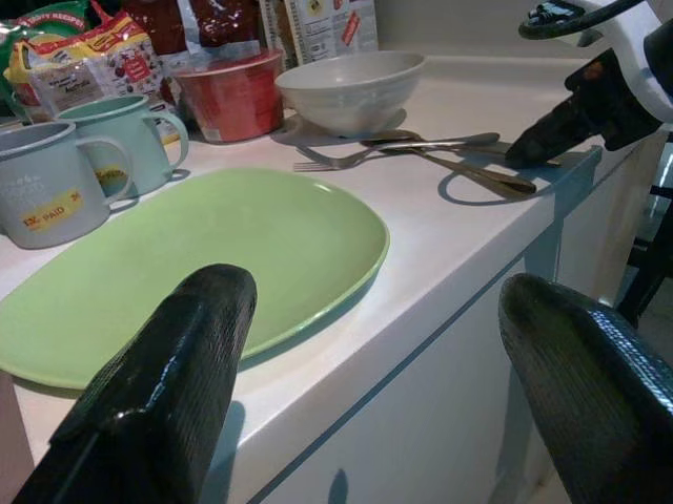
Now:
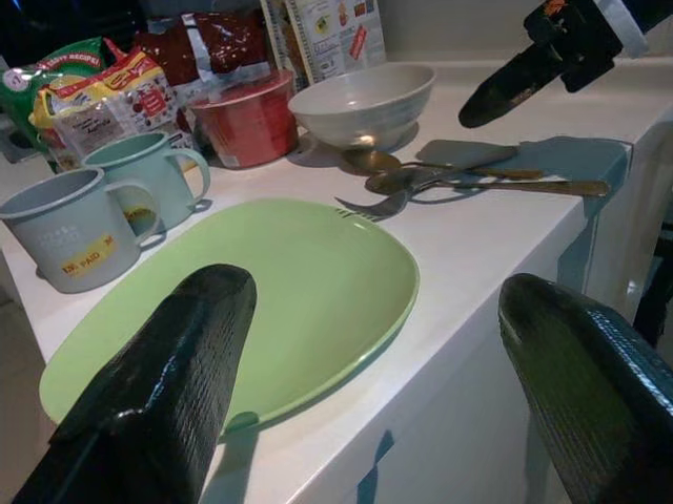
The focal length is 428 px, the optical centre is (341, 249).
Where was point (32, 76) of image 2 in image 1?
[10, 30]
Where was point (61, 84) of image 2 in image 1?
[41, 41]
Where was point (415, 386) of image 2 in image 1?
[377, 348]
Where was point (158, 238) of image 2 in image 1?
[129, 203]
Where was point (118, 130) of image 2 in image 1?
[98, 93]
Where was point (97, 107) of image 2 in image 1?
[76, 66]
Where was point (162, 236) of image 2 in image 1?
[134, 201]
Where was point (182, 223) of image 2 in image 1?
[156, 189]
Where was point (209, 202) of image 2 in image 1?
[187, 172]
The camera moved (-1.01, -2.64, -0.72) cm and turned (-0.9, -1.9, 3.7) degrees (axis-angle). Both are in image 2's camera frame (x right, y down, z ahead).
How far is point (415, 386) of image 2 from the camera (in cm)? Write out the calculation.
Match in image 1: (377, 348)
Lens distortion: small
Corrected for the turn = (377, 348) rotated by (0.9, 1.9, -3.7) degrees = (397, 338)
Parallax in y = 338 − 386 = -48 px
Pixels from centre = 338 − 249 = 89 px
Depth = (focal length × move down − pixels from centre × move ahead) ÷ parallax = (428 × (-2.64) − 89 × (-0.72)) ÷ (-48) = (-1129.92 − (-64.08)) ÷ (-48) = -1065.84 ÷ (-48) = 22.2 cm
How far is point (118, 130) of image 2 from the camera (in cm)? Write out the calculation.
Match in image 1: (98, 93)
Lens distortion: small
Corrected for the turn = (98, 93) rotated by (0.9, 1.9, -3.7) degrees = (106, 104)
Parallax in y = 104 − 130 = -26 px
Pixels from centre = 104 − 249 = -145 px
Depth = (focal length × move down − pixels from centre × move ahead) ÷ parallax = (428 × (-2.64) − (-145) × (-0.72)) ÷ (-26) = (-1129.92 − 104.4) ÷ (-26) = -1234.32 ÷ (-26) = 47.5 cm
